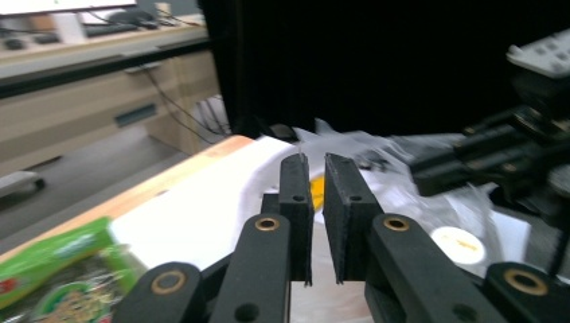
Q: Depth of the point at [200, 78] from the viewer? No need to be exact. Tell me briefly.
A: Looks like 5 ft.
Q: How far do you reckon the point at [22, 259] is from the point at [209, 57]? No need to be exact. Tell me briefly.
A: It's about 5 ft.
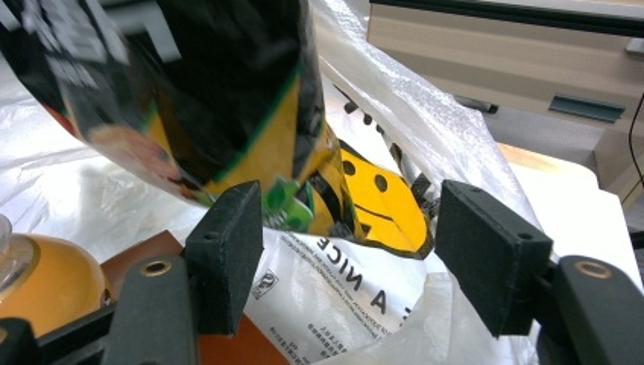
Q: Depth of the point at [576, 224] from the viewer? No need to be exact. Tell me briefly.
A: Looks like 1 ft.
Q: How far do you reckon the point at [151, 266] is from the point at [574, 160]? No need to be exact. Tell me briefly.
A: It's about 7 ft.
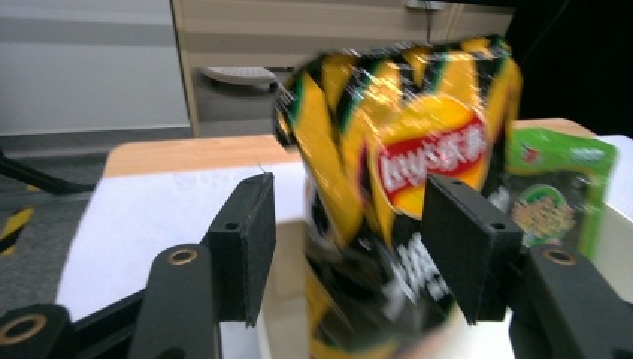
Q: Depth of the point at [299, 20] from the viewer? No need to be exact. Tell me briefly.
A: Looks like 4 ft.
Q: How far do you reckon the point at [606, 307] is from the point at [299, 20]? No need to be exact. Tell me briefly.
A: It's about 5 ft.
